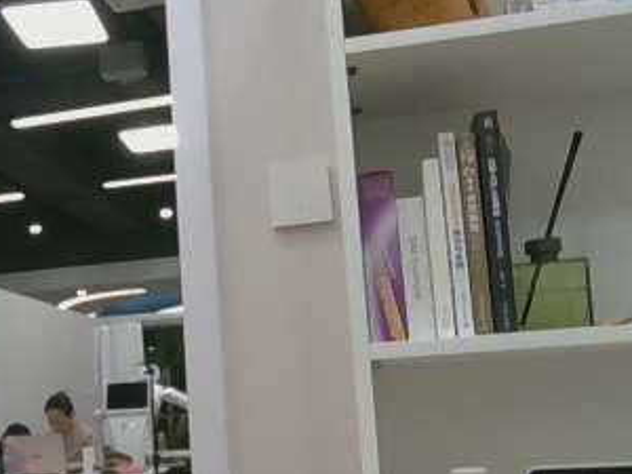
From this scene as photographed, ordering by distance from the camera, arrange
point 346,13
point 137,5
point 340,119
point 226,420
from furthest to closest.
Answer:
point 137,5 > point 226,420 > point 346,13 > point 340,119

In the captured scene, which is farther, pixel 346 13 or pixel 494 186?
pixel 346 13

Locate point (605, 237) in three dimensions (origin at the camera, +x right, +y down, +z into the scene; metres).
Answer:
(0.368, 0.004, 1.155)

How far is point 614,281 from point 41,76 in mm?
6082

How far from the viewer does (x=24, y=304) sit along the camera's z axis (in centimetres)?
639.9

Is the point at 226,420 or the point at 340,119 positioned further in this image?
the point at 226,420

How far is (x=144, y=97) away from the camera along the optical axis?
6.274m

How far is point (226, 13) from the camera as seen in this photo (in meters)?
1.266

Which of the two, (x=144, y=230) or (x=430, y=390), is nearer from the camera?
(x=430, y=390)

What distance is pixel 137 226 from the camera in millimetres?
6607

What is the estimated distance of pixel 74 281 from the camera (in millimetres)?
6592

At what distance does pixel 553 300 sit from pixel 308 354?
0.329m

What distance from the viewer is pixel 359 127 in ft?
3.948

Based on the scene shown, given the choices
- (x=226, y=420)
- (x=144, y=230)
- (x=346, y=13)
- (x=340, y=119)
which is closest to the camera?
(x=340, y=119)

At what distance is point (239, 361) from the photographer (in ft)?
3.831

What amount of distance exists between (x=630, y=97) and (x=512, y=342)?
1.484 feet

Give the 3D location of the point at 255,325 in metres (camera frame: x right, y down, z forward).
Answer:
(-0.087, 0.125, 1.175)

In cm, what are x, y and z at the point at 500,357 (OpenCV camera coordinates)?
(23.0, 15.5, 109.6)

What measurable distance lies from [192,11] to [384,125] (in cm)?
33.5

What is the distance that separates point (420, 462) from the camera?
1.115 meters

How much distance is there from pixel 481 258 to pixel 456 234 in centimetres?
3.8

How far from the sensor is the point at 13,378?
5929 millimetres

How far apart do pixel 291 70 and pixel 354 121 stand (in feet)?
0.422
